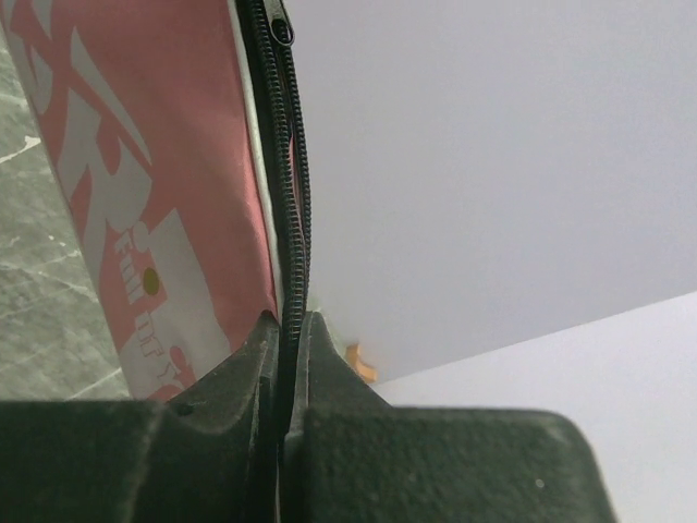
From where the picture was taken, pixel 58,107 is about 18 cm away.
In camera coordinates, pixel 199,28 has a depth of 14 cm.
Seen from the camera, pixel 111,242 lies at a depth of 18 cm.
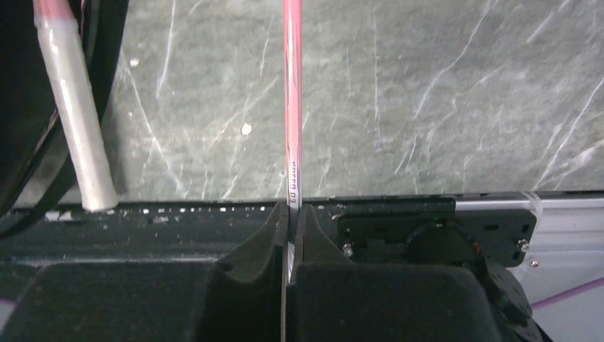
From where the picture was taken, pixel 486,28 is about 24 cm away.
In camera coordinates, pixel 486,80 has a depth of 26 cm.
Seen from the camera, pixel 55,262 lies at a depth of 35 cm.
